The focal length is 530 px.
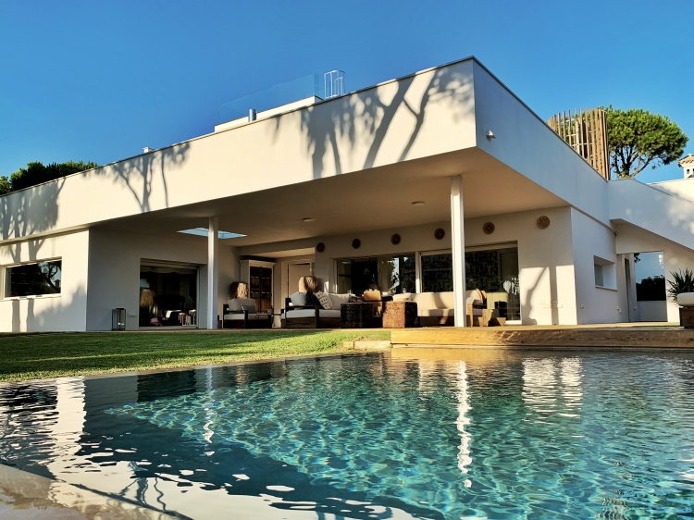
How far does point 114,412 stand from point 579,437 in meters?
2.16

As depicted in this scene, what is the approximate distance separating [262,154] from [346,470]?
935 cm

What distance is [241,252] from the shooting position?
1870cm

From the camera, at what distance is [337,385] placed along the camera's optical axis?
3.62m

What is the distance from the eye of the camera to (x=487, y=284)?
13633mm

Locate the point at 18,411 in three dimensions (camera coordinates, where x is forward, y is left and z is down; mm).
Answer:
(2682, 1650, 761)

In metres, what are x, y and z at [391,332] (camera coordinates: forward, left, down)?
(7.29, -0.61, 0.99)

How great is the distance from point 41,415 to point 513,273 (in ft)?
39.5

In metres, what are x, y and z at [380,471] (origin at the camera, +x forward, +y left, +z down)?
(1.71, -0.11, 0.68)

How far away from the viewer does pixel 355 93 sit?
30.6 feet

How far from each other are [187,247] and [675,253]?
46.6 ft

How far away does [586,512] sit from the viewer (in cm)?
134

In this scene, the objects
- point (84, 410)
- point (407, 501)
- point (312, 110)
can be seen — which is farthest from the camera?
point (312, 110)

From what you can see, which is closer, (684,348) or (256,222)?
(684,348)

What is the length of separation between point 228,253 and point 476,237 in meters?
8.74

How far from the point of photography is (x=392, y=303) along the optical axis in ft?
35.8

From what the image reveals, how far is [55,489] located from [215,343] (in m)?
6.91

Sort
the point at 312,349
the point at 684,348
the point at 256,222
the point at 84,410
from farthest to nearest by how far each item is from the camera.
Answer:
the point at 256,222 > the point at 312,349 > the point at 684,348 > the point at 84,410

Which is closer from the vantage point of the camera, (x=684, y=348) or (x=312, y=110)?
(x=684, y=348)

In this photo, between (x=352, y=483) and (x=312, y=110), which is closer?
(x=352, y=483)

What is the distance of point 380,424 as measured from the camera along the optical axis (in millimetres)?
2377

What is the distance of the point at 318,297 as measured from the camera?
12852 mm

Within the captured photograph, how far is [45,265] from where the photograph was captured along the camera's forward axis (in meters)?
16.1
